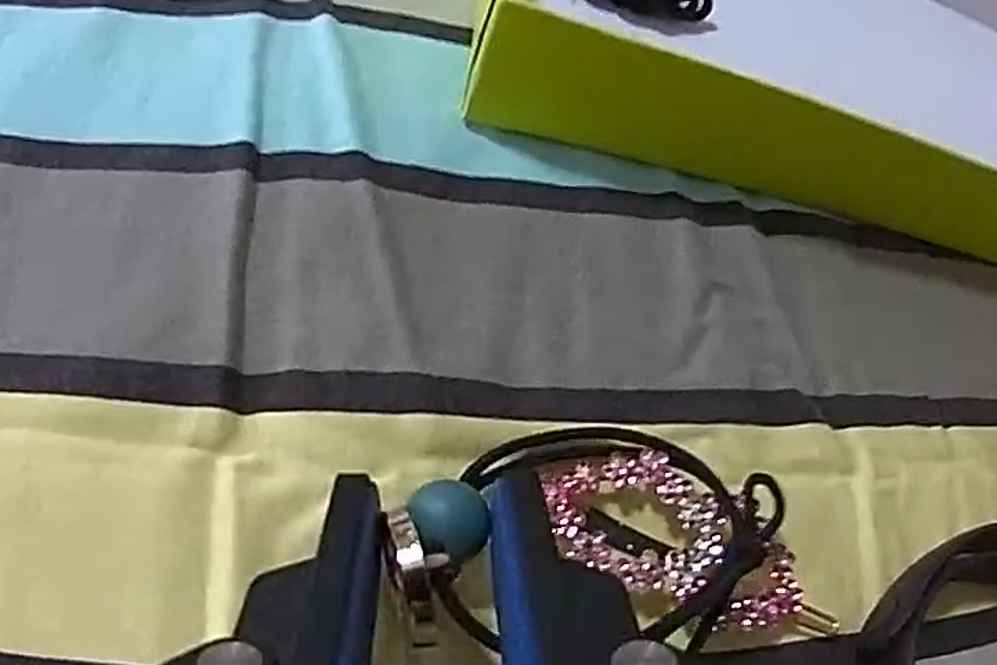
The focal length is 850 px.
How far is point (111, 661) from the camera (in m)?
0.111
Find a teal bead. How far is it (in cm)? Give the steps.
Position in the image: (447, 510)
Opposite edges: (432, 479), (469, 558)
Span in pixels = √((469 - 432)² + (558 - 479)²) = 87 px
Real span ≈ 1.3 cm
Distance from the camera = focal length × real span / span in pixels = 850 × 1.3 / 87 = 12.7 cm
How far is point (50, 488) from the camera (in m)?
0.124
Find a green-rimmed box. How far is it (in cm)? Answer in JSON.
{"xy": [855, 73], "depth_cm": 24.0}
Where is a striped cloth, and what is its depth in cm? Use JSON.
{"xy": [79, 210], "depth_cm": 15.6}
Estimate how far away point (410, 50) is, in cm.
20.0
